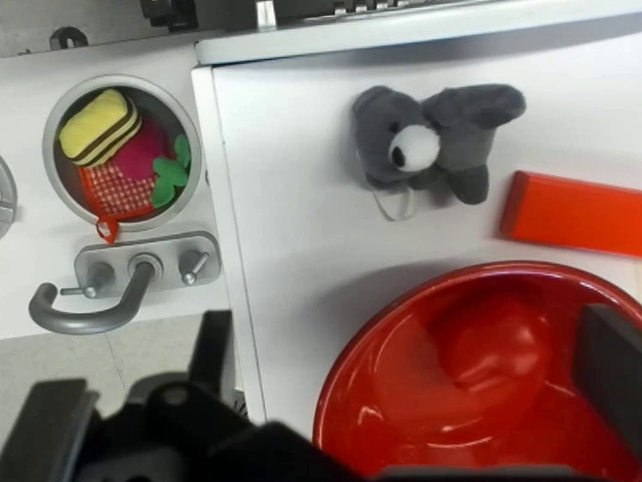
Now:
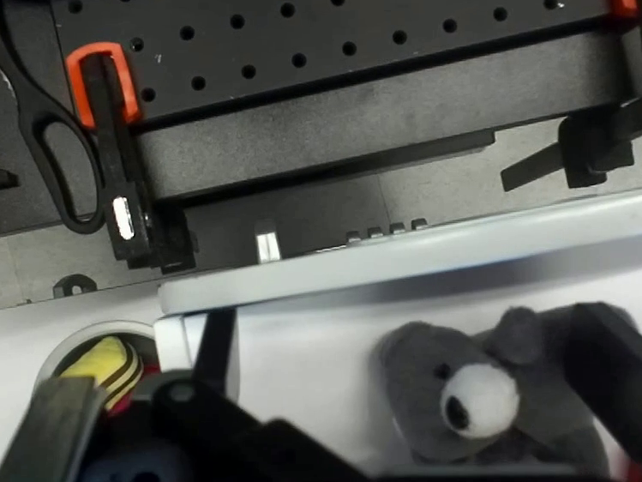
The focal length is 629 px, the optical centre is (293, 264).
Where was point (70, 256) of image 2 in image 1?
[53, 7]
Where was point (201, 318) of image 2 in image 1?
[226, 70]
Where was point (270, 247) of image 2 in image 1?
[268, 14]
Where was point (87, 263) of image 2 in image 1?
[72, 16]
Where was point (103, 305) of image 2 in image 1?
[105, 59]
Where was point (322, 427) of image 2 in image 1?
[310, 155]
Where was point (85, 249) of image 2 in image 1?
[70, 1]
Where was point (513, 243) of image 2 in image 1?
[451, 27]
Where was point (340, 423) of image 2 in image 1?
[319, 154]
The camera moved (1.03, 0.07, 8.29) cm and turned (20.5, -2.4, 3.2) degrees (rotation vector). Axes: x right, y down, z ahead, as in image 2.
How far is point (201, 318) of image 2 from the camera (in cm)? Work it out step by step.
In image 1: (226, 70)
Lens distortion: small
With the camera's turn undone = (226, 70) rotated by (-20.5, 2.4, -3.2) degrees = (251, 304)
Parallax in x = 251 - 201 = 50 px
Pixels from centre = 251 - 293 = -42 px
Depth = (focal length × move right - pixels from centre × move ahead) / parallax = (629 × 1.03 - (-42) × 8.29) / 50 = (647.87 - (-348.18)) / 50 = 996.05 / 50 = 19.9 cm
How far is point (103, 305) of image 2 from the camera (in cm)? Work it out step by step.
In image 1: (105, 59)
Lens distortion: small
With the camera's turn undone = (105, 59) rotated by (-20.5, 2.4, -3.2) degrees = (137, 301)
Parallax in x = 137 - 103 = 34 px
Pixels from centre = 137 - 293 = -156 px
Depth = (focal length × move right - pixels from centre × move ahead) / parallax = (629 × 1.03 - (-156) × 8.29) / 34 = (647.87 - (-1293.24)) / 34 = 1941.11 / 34 = 57.1 cm
